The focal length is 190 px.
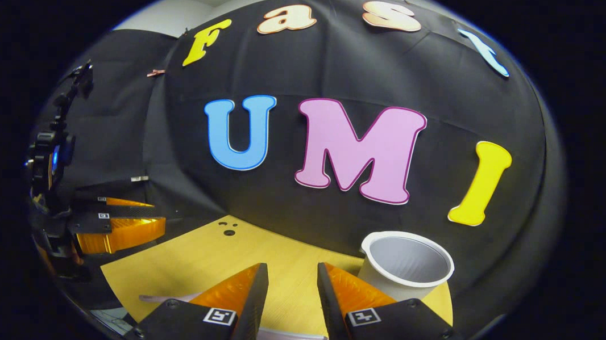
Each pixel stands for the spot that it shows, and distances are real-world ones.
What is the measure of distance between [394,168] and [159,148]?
1066 mm

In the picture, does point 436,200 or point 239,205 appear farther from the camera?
point 239,205

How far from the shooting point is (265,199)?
0.69 m

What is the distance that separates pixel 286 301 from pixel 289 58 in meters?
0.89

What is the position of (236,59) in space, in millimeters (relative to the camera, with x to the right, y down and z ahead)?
(-255, -514, 567)

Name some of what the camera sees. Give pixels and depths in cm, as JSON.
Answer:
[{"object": "garbage bin", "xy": [406, 267], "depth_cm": 42.2}]

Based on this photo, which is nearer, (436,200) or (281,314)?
(281,314)

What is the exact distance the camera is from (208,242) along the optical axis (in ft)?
2.18

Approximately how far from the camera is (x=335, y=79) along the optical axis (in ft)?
1.57

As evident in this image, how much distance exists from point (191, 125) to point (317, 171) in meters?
0.66

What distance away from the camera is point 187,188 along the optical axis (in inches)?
31.51

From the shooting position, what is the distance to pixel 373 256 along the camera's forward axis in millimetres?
424

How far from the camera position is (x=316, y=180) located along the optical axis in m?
0.59

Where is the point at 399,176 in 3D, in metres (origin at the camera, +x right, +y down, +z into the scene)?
(0.286, 0.015, 0.483)

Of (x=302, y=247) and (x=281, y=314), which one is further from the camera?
(x=302, y=247)

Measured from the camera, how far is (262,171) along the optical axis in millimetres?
660

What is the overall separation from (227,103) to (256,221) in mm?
585

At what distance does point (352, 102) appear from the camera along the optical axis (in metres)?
0.48
